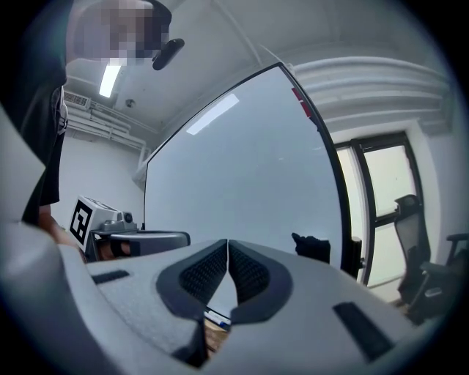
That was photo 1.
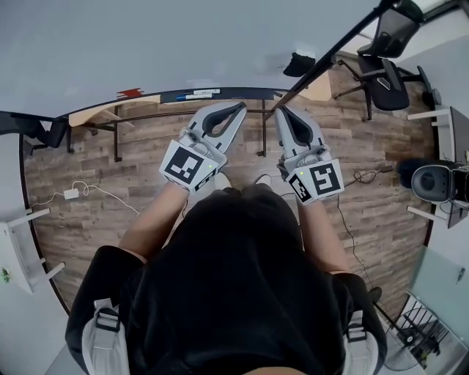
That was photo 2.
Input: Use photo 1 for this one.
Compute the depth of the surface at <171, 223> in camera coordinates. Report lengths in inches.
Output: ~20.9 inches.
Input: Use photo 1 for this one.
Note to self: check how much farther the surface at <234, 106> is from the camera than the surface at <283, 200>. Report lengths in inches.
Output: ~5.1 inches.
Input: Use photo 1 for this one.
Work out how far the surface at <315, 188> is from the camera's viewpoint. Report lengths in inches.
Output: ~8.4 inches.
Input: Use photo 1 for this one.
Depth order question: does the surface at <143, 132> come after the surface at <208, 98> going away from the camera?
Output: Yes.
